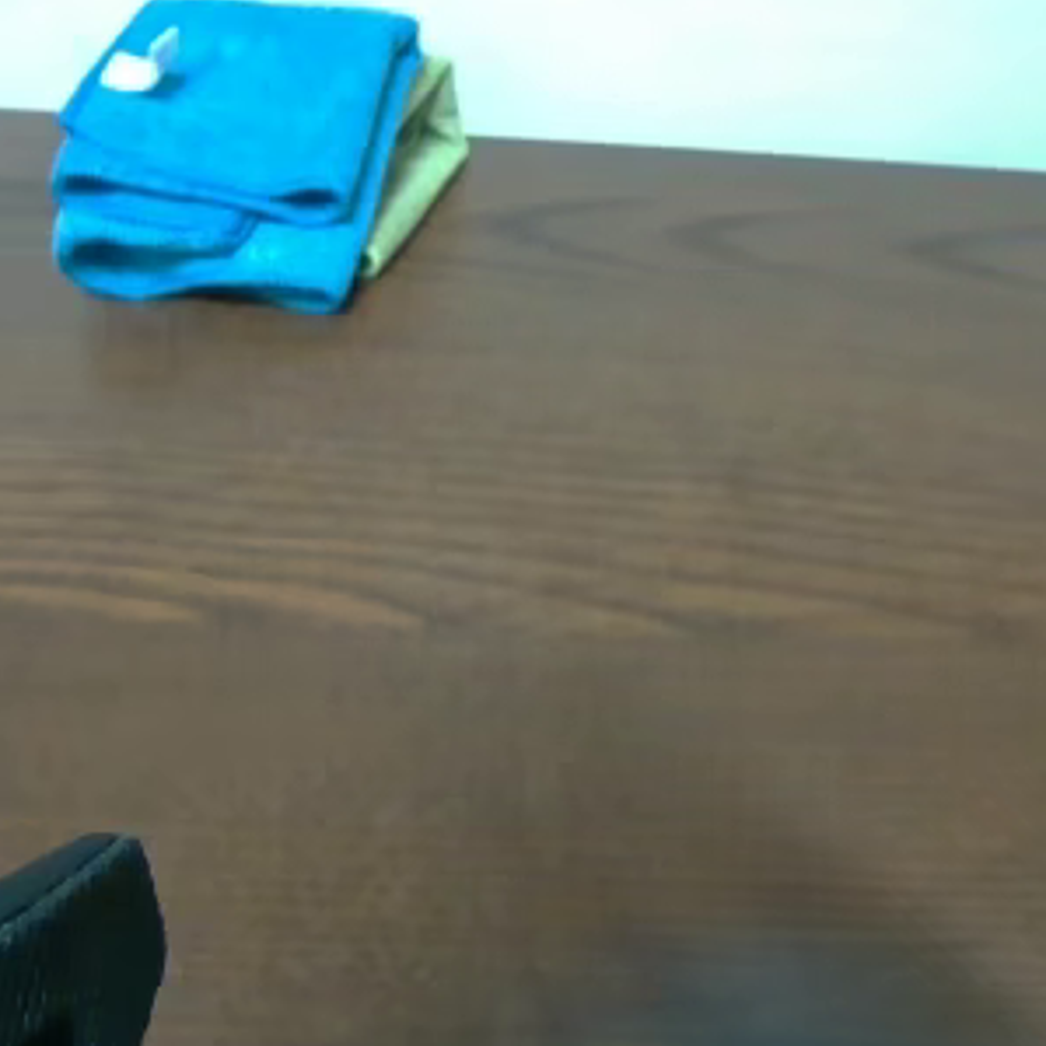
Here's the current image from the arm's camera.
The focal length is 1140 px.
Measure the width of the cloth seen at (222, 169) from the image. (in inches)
4.7 in
